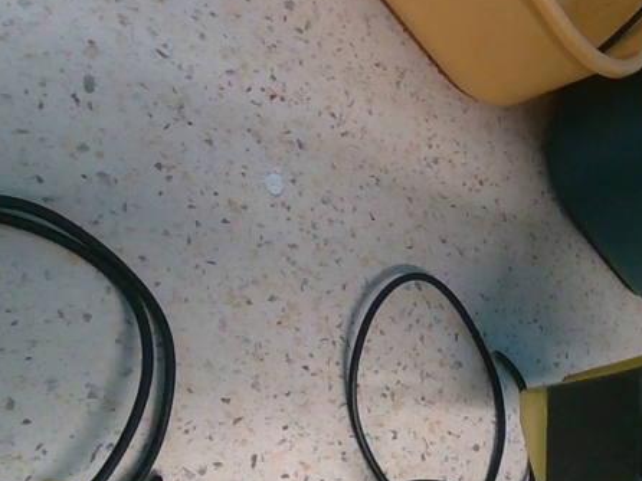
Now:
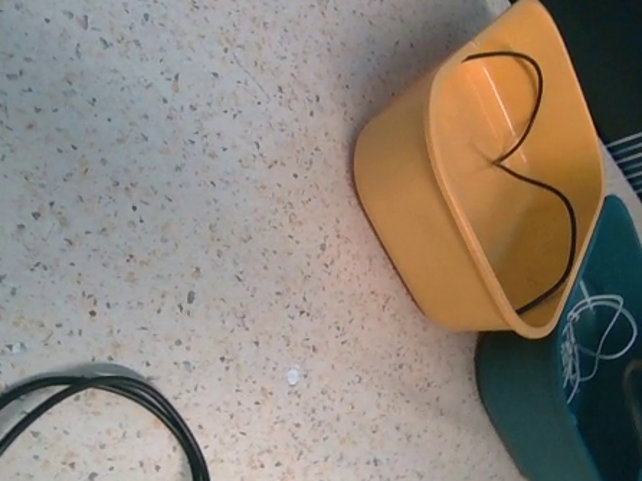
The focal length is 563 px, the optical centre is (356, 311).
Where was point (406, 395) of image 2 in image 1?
[450, 198]
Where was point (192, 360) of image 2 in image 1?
[110, 171]
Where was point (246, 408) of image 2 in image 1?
[210, 229]
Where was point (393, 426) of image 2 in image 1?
[437, 239]
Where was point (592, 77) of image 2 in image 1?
out of view
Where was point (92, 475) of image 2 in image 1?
out of view
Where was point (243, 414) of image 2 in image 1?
[207, 237]
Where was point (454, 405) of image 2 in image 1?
[521, 207]
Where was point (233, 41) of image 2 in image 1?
out of view
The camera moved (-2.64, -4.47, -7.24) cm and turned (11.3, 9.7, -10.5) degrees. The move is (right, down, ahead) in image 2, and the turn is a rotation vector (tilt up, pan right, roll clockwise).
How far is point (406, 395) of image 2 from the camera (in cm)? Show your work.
Match in image 1: (450, 198)
Lens distortion: small
Corrected for the turn = (450, 198) rotated by (-11.3, -9.7, 10.5) degrees = (362, 321)
Shift in y = 321 - 395 = -74 px
Pixels from centre = 321 - 311 = 10 px
Depth = (focal length × move down - pixels from centre × move ahead) / shift = (563 × (-4.47) - 10 × (-7.24)) / (-74) = (-2516.61 - (-72.4)) / (-74) = -2444.21 / (-74) = 33.0 cm
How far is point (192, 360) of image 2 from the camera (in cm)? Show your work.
Match in image 1: (110, 171)
Lens distortion: small
Corrected for the turn = (110, 171) rotated by (-11.3, -9.7, 10.5) degrees = (21, 224)
Shift in x = 21 - 192 = -171 px
Pixels from centre = 21 - 356 = -335 px
Depth = (focal length × move right - pixels from centre × move ahead) / shift = (563 × (-2.64) - (-335) × (-7.24)) / (-171) = (-1486.32 - 2425.4) / (-171) = -3911.72 / (-171) = 22.9 cm
